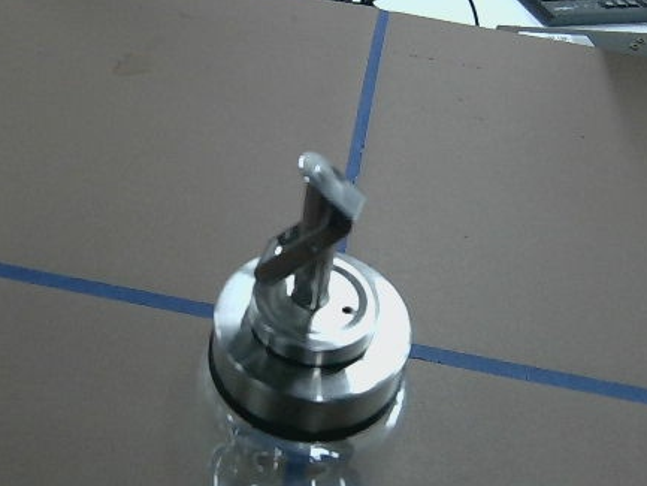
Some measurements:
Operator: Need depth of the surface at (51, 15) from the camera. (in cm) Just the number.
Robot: 58.5
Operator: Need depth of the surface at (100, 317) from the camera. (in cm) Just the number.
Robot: 37.1
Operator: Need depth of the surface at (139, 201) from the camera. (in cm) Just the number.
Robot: 43.9
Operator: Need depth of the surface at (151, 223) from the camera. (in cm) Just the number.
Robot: 42.7
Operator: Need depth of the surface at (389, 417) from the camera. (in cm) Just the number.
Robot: 18.1
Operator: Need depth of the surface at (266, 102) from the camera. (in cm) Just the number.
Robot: 53.5
